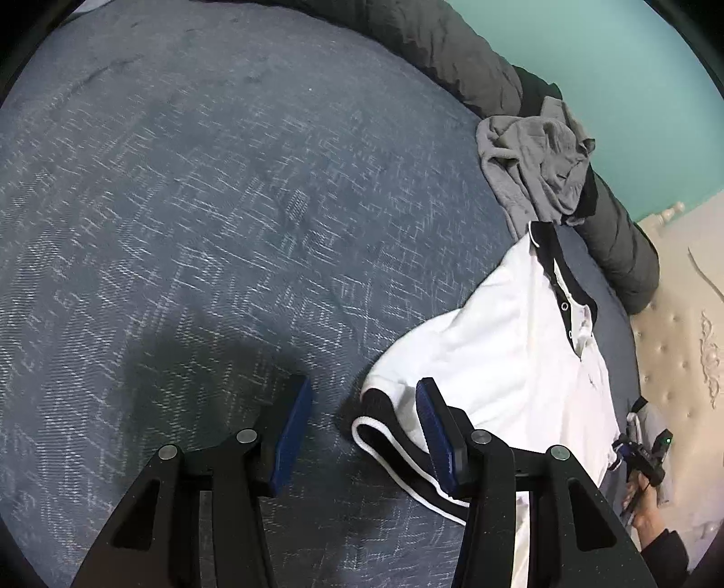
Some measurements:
pixel 326,122 depth from viewpoint: 19.9 centimeters
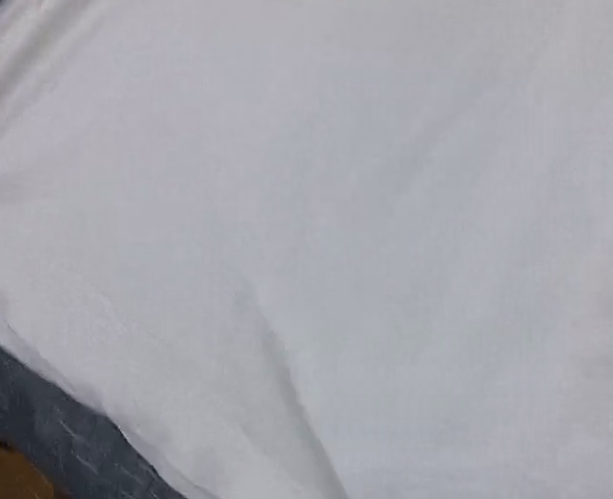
pixel 549,427 depth from viewpoint: 12.5 centimeters
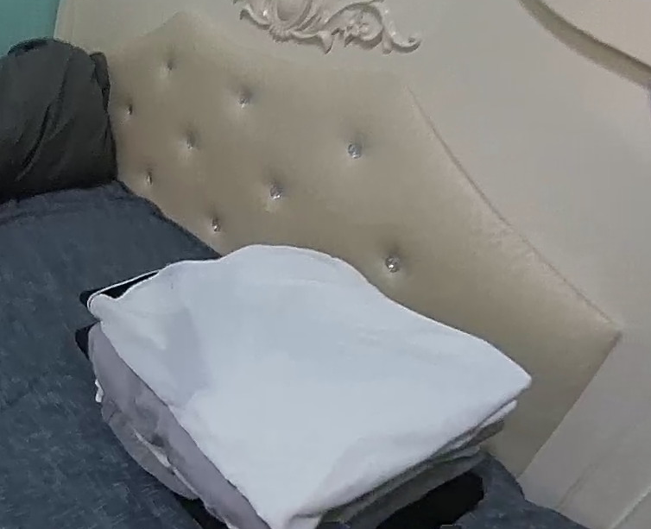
pixel 308,103 depth from viewpoint: 63.9 centimeters
